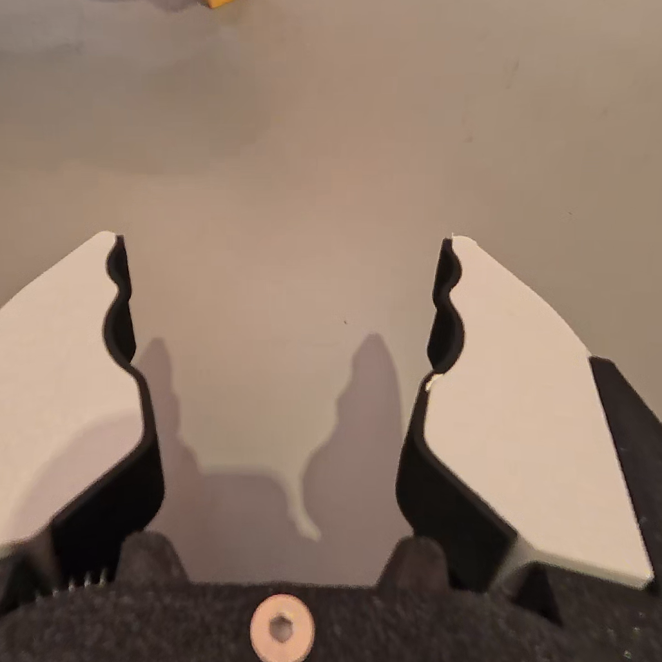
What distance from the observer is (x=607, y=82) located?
270 millimetres

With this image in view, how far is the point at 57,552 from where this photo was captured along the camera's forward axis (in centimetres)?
6.2

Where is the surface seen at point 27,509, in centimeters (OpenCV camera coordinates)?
(-3.7, 2.1, 6.3)

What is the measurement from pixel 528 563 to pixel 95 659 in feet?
0.15

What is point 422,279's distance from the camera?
23.5 centimetres

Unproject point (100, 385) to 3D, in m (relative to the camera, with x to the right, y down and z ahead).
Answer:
(-0.036, 0.008, 0.079)

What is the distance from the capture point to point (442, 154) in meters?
0.26

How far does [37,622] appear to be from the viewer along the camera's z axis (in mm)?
51

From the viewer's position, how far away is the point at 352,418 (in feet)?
0.70

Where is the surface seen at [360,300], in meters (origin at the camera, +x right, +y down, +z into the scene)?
(0.012, -0.016, 0.233)

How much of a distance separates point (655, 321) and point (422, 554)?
0.20 m

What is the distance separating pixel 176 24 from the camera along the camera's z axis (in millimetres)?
301

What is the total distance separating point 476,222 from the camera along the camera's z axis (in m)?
0.24

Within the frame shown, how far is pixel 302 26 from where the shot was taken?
29.5 cm
